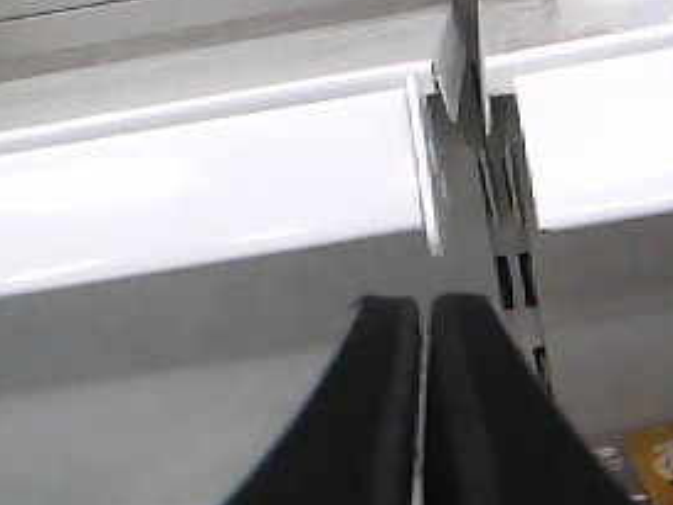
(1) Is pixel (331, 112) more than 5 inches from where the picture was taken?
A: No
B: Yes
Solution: B: Yes
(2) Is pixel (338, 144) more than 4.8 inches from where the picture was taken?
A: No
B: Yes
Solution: B: Yes
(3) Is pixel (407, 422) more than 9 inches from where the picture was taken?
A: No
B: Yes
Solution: A: No
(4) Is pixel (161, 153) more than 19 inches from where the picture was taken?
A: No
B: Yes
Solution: A: No
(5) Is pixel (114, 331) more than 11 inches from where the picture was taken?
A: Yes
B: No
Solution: A: Yes
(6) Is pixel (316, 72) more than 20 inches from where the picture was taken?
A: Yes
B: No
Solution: B: No
